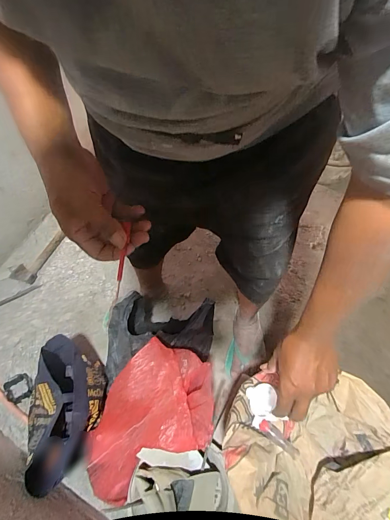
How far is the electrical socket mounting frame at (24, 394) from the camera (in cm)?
100.6
